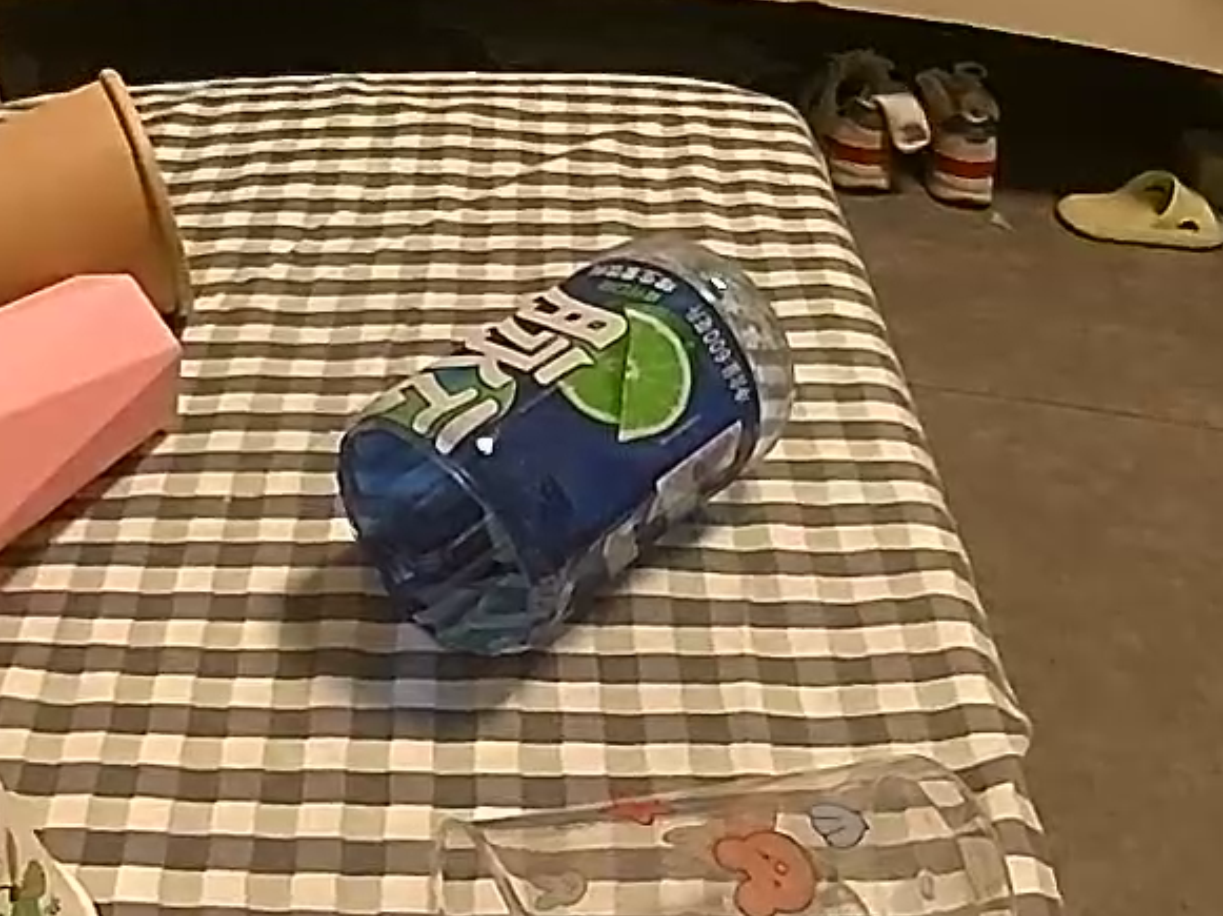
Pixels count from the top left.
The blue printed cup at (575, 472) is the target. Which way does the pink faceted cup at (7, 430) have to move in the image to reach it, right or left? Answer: right
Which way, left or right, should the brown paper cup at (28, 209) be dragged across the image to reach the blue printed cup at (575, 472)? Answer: right
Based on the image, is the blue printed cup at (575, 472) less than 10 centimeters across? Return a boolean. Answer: true
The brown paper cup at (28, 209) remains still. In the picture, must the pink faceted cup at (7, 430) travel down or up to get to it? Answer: up
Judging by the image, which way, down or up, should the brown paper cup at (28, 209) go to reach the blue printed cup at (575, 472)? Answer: down
